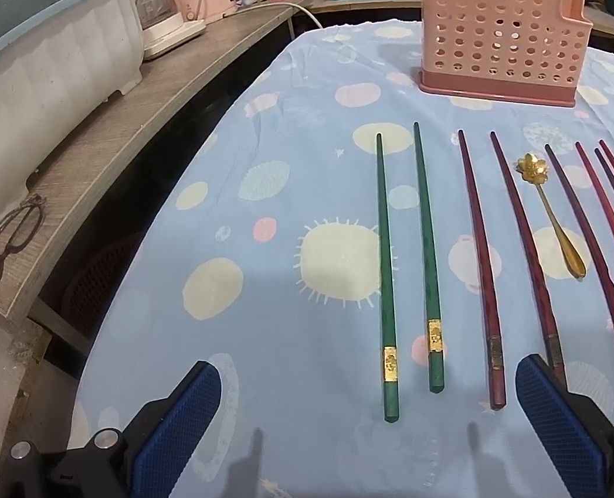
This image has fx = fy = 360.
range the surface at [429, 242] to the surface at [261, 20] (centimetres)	54.7
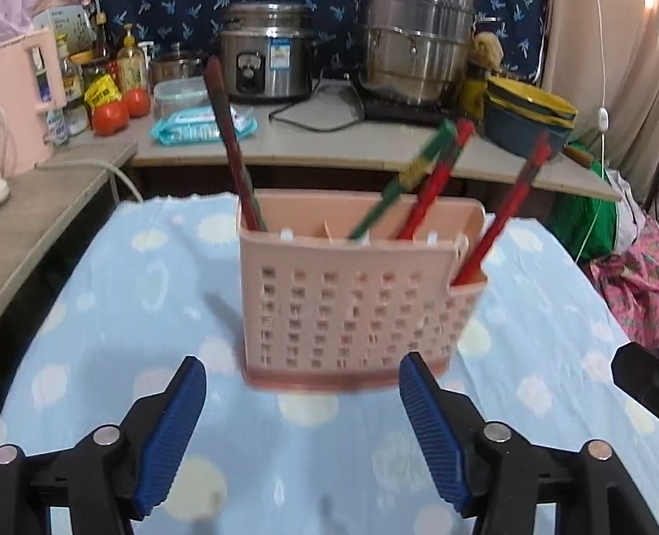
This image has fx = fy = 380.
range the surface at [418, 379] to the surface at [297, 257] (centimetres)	13.2
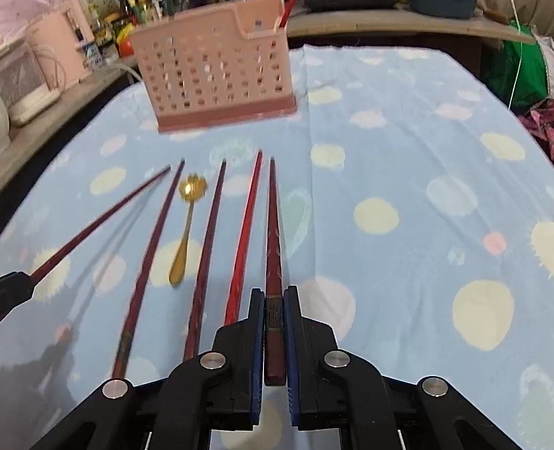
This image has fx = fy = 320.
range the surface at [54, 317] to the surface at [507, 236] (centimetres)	36.9
